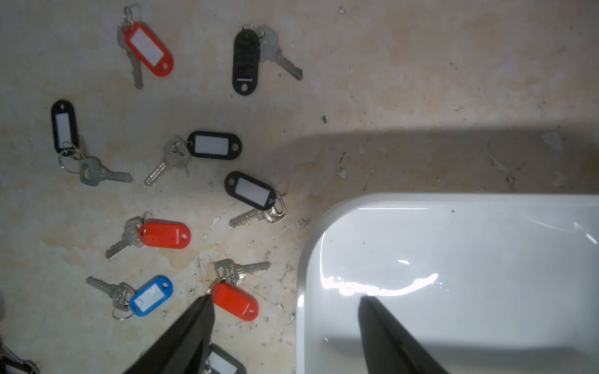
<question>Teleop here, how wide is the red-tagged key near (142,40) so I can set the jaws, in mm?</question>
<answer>I'd estimate 23 mm.</answer>
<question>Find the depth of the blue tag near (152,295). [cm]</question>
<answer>Roughly 20.1 cm.</answer>
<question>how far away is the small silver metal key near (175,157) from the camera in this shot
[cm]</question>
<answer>It's roughly 19.0 cm from the lens.</answer>
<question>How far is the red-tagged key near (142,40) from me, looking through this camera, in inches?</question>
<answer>The red-tagged key near (142,40) sits about 7.3 in away.</answer>
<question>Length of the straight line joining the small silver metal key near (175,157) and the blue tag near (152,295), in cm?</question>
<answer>roughly 12.6 cm</answer>
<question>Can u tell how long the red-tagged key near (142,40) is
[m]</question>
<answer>It's about 0.053 m long.</answer>
